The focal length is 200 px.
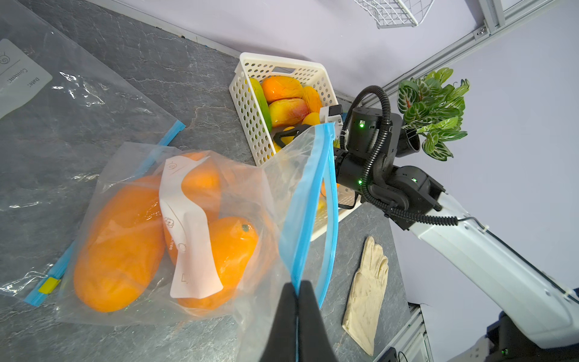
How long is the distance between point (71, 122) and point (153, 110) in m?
0.096

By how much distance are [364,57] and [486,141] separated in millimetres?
416

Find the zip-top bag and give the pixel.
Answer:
[251,194]

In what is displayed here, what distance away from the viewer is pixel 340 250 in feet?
1.721

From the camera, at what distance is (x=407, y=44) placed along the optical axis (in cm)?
58.0

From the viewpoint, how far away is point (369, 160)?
26.2cm

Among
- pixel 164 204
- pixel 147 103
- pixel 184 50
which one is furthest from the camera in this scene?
pixel 184 50

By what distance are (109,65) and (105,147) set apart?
0.122m

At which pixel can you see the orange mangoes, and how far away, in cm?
(118, 244), 20.3 cm

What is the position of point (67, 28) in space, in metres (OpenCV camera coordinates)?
(-0.316, -0.197, 0.285)

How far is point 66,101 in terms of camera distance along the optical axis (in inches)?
10.48

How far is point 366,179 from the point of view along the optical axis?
265 millimetres

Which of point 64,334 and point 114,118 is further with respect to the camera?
point 114,118

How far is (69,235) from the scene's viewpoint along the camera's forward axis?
241 mm

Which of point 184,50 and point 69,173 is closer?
point 69,173

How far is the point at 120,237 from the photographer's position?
206 millimetres

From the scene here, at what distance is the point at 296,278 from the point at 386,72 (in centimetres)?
77.7

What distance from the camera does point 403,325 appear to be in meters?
0.625

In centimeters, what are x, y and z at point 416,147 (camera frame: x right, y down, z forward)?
(32.1, -7.5, 52.5)
